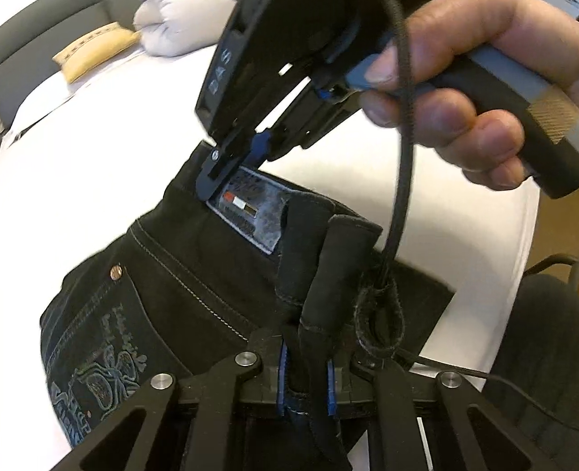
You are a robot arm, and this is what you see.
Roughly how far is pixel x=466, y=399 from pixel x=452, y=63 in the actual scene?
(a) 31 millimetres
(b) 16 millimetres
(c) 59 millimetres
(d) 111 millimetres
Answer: d
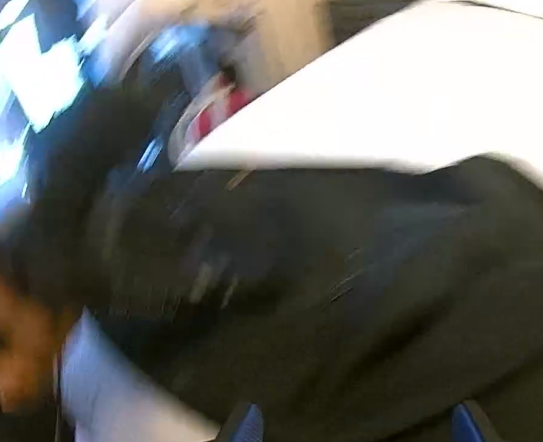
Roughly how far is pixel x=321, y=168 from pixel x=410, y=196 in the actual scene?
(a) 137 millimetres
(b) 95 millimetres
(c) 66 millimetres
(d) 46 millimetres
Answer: b
